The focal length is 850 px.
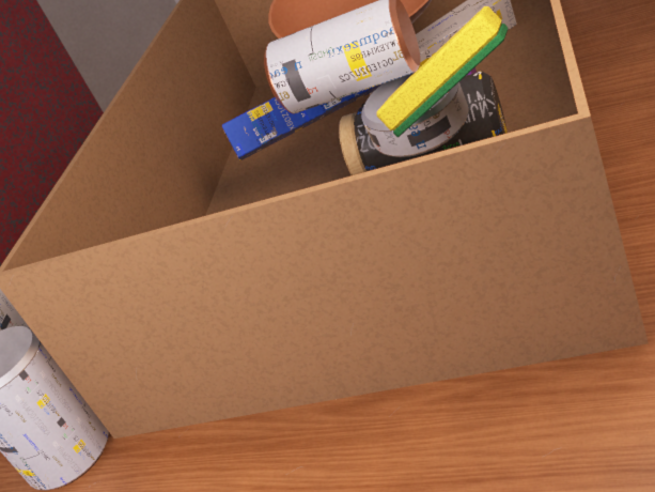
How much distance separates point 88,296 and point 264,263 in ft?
0.430

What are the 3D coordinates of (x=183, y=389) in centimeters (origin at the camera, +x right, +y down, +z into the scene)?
(-10.6, 10.6, 62.3)

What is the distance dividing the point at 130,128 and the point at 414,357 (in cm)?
37.4

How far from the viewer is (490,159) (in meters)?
0.476

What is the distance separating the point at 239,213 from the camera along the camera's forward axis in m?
0.518

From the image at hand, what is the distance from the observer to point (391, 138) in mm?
688

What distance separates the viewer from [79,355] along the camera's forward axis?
0.614 meters

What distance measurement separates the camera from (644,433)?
493mm

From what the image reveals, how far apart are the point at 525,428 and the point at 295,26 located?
53.2 centimetres

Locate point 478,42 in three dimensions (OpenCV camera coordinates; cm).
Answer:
(10.2, -13.9, 58.0)

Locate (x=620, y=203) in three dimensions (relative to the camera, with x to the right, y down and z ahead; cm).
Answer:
(22.4, -3.2, 66.1)

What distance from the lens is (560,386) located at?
21.36 inches

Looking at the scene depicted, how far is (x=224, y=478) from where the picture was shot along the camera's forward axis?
1.931 ft

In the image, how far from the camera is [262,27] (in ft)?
3.538

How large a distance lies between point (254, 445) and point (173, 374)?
0.254ft

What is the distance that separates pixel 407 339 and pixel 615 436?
14.0 centimetres

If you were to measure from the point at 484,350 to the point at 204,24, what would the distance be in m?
0.617

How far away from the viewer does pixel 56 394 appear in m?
0.617

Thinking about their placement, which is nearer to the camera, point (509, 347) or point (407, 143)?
point (509, 347)
